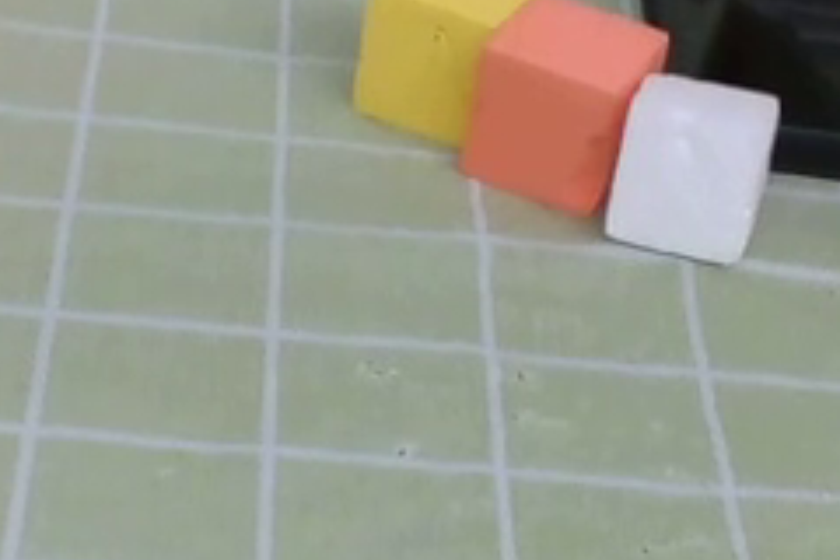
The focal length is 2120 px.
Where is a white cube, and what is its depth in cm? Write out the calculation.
Pixel: (694, 138)
Edge pixels: (672, 254), (711, 84)
Size in the image = sqrt((711 - 672)^2 + (254 - 84)^2) = 174 px
Real size ≈ 3.9 cm
Distance from the camera = focal length * real size / size in the image = 2120 * 3.9 / 174 = 47.5 cm
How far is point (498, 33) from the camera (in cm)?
49.6
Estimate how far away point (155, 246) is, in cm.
47.0
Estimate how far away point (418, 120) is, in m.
0.519
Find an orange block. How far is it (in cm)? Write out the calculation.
Pixel: (565, 64)
Edge pixels: (525, 197), (591, 9)
Size in the image = sqrt((591 - 525)^2 + (197 - 9)^2) = 199 px
Real size ≈ 4.7 cm
Distance from the camera = focal length * real size / size in the image = 2120 * 4.7 / 199 = 50.1 cm
